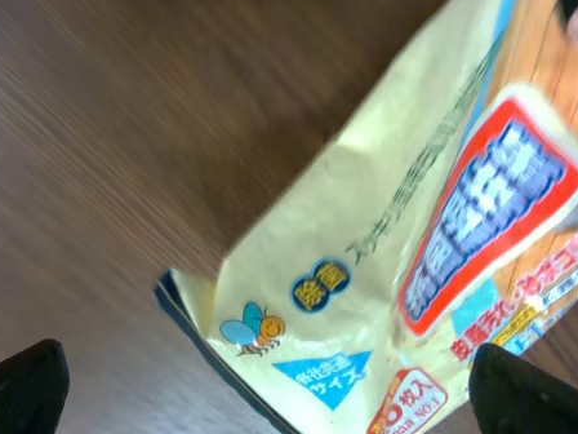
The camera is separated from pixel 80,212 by 16.4 centimeters.
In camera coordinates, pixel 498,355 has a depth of 8.9 centimeters.
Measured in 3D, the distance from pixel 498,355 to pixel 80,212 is 15.1 centimeters.
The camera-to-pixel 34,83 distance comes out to 15.2 centimeters.
